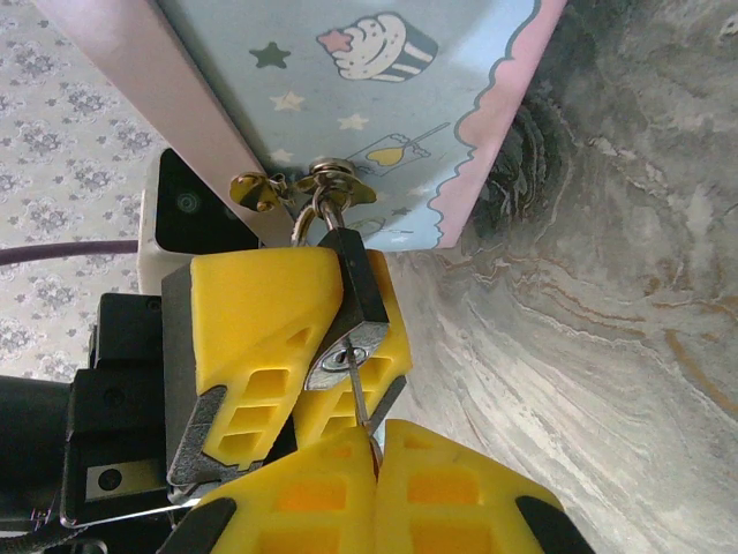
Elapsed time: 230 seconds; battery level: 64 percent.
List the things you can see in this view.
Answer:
There are yellow gripper fingers, a padlock with a key, a pastel box with cartoon drawings, a black robot arm part, a cable, a marbled grey surface and a floral-patterned background.
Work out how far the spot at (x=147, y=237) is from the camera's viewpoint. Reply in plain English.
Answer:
From the viewpoint of this photo, the spot at (x=147, y=237) is 0.153 m away.
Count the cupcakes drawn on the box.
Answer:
One cupcake
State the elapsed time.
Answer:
The elapsed time is 230 seconds.
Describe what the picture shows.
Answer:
Yellow robot gripper fingers hold a small padlock fastened to a pastel box while another pair of yellow fingers holds a thin key at its keyhole.
